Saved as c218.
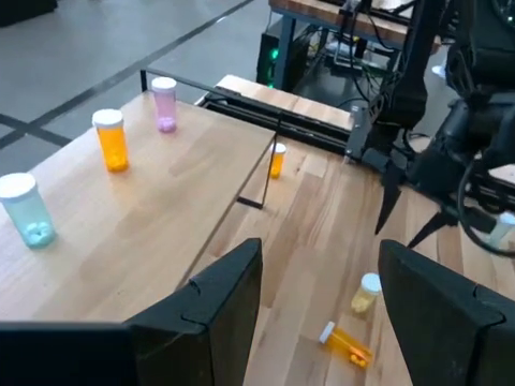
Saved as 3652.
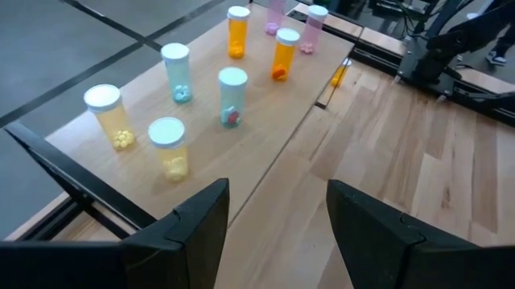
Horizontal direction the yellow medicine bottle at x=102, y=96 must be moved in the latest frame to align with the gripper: right.
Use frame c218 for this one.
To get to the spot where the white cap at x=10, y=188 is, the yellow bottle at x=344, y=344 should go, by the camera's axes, 26.8 centimeters to the left, 18.4 centimeters up and 16.3 centimeters back.
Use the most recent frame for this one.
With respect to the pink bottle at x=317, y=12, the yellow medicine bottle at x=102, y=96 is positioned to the left in the frame.
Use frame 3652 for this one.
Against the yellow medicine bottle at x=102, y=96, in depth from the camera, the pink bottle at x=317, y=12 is farther.
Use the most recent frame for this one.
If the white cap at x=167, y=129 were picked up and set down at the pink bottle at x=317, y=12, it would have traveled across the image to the right.
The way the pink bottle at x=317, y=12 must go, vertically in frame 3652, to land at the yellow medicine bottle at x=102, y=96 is down.
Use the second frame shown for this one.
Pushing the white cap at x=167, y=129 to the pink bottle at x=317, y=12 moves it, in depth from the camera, farther
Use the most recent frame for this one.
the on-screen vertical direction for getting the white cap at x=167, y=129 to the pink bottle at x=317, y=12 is up
